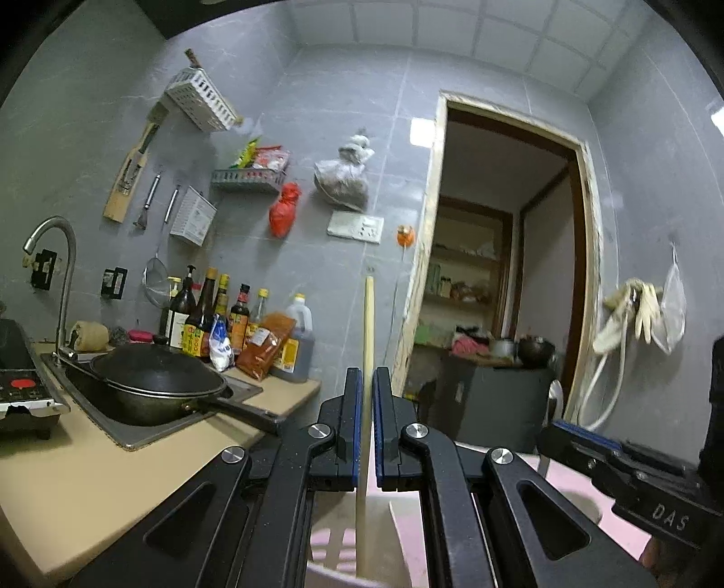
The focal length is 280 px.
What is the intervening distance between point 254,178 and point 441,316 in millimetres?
1744

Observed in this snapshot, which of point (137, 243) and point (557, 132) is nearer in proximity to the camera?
point (137, 243)

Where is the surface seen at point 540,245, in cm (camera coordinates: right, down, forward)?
(119.1, -40.4, 156.2)

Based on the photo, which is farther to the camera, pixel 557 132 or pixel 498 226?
pixel 498 226

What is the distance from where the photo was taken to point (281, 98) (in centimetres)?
95.6

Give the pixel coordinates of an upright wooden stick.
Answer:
(369, 316)

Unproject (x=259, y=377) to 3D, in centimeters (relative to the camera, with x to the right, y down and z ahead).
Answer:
(-27.7, 19.1, 68.5)

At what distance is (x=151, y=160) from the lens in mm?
521

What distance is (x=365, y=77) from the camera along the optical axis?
0.934m

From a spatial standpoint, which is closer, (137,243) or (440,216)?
(137,243)

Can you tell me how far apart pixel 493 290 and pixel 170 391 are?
2236 millimetres

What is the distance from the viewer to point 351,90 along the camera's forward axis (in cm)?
93.1

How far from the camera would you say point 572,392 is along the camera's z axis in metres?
0.797

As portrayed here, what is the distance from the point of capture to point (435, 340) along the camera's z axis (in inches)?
80.80

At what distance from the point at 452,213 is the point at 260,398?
83.88 inches

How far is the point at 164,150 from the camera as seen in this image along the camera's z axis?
554 millimetres

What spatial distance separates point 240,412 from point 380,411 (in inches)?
12.82

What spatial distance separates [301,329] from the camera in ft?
2.527
